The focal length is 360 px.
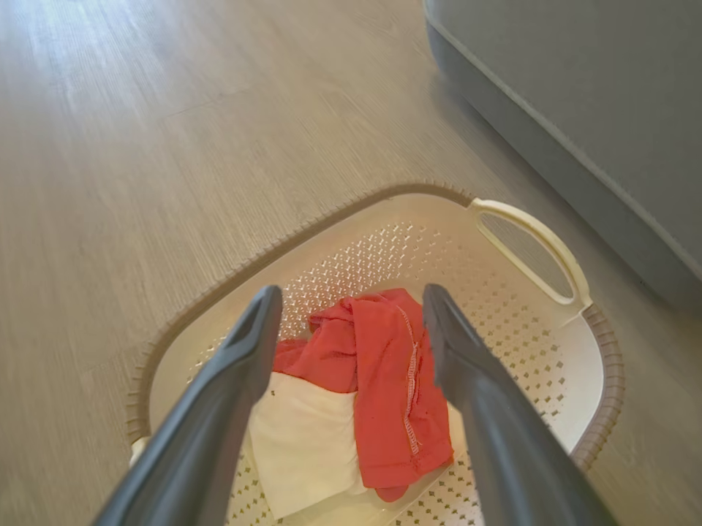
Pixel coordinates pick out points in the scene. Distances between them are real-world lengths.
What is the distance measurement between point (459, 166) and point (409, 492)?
400 mm

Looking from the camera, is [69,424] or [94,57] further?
[94,57]

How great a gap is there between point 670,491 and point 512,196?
0.361 metres

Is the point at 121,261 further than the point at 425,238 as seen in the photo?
Yes

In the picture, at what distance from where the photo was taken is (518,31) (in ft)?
1.149

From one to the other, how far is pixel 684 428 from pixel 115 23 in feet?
3.390

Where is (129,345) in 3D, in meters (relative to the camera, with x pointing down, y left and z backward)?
(0.088, 0.237, -0.390)

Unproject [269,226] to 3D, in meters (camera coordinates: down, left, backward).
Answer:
(-0.046, 0.102, -0.453)

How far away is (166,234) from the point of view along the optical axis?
1.470ft

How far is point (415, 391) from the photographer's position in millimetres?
328

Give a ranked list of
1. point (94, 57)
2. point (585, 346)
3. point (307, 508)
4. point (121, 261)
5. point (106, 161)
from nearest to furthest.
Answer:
point (585, 346) < point (307, 508) < point (121, 261) < point (106, 161) < point (94, 57)

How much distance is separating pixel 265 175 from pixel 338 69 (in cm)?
24.5

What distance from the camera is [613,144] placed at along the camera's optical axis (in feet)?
1.048

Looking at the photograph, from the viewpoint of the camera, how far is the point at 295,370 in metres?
0.323

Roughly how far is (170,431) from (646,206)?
40.7 centimetres

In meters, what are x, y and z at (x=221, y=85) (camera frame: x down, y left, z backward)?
(-0.282, 0.206, -0.564)

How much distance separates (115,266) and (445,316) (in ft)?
1.498

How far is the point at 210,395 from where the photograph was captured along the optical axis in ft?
0.236

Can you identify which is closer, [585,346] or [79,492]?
[585,346]

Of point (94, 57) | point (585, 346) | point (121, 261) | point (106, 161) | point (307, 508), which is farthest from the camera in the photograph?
point (94, 57)

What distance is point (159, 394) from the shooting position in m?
0.232

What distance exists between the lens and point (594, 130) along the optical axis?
1.082 feet

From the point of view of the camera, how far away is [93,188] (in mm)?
478
